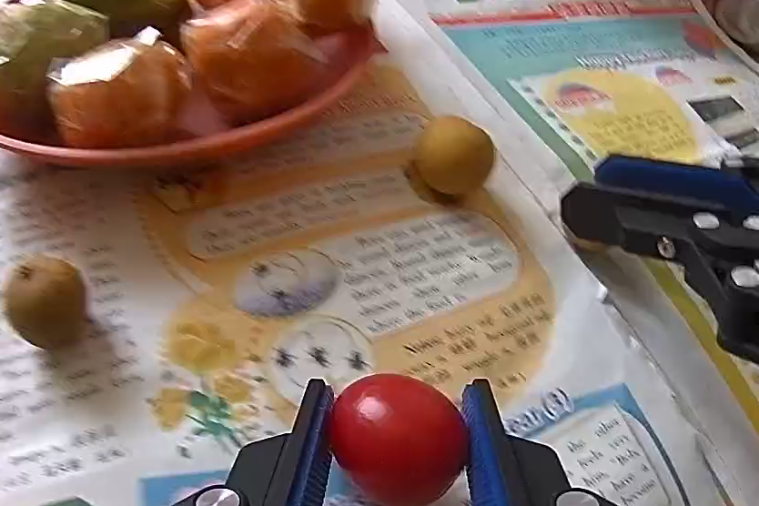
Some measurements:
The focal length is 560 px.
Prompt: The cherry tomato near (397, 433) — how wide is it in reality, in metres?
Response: That'd be about 0.03 m.

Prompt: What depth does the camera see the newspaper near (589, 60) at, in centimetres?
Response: Approximately 27 cm.

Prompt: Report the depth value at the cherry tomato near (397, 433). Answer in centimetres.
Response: The depth is 10 cm.

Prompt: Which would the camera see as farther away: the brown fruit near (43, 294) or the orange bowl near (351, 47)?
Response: The orange bowl is deeper.

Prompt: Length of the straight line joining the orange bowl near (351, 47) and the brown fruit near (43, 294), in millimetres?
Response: Approximately 126 mm.

